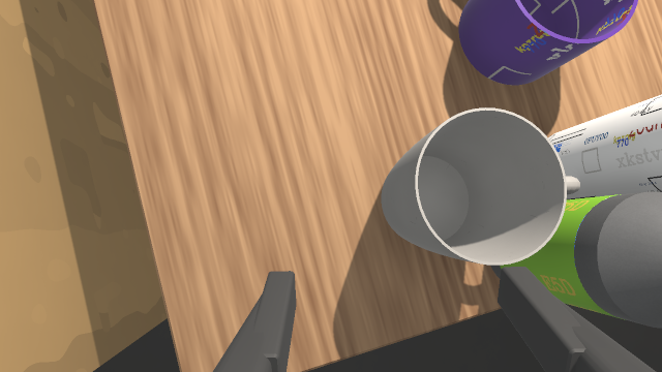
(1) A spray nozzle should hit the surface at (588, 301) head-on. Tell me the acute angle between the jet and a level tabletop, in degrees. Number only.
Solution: 1
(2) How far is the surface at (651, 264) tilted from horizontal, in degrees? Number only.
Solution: 57
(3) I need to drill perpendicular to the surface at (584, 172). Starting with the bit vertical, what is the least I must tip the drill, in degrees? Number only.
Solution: 90
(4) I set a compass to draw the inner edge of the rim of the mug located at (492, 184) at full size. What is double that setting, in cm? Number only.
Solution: 8
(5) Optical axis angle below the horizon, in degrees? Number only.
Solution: 82
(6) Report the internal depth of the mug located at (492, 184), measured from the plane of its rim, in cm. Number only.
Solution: 10
